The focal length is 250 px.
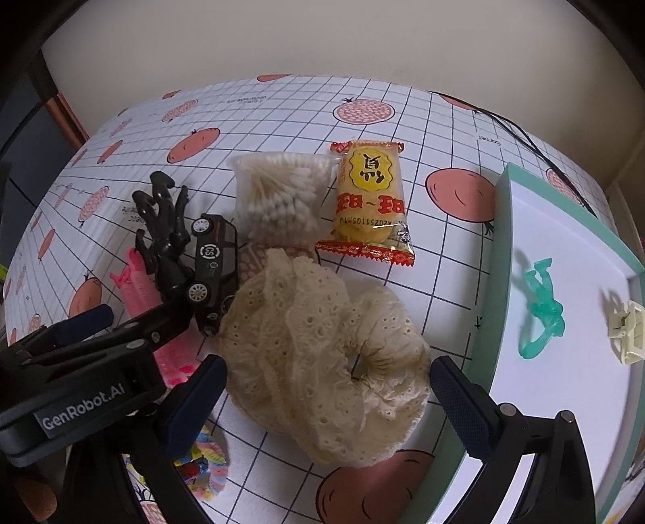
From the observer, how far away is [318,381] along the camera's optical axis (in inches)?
3.39

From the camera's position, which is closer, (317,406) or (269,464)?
(317,406)

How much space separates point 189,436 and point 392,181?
167 millimetres

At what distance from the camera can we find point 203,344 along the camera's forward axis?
0.442 ft

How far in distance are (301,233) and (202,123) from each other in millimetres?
264

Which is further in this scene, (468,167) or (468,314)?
(468,167)

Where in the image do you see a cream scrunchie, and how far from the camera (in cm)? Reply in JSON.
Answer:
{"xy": [323, 355], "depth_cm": 9.0}

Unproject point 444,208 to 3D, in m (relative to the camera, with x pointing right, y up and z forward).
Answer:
(0.087, 0.055, 0.162)

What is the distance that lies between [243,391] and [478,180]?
22.9cm

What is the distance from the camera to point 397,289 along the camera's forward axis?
0.460 feet

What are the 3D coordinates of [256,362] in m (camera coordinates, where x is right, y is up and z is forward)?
(-0.029, -0.033, 0.097)

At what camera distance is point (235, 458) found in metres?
0.107

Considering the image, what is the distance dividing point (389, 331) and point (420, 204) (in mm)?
106

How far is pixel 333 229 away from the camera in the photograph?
0.139 metres

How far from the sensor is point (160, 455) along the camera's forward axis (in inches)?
1.70

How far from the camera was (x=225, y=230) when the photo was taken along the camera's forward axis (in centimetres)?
13.6

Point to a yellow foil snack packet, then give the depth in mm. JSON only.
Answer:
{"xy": [371, 201], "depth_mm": 137}

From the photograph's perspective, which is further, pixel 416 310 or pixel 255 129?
pixel 255 129

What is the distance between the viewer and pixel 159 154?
0.234m
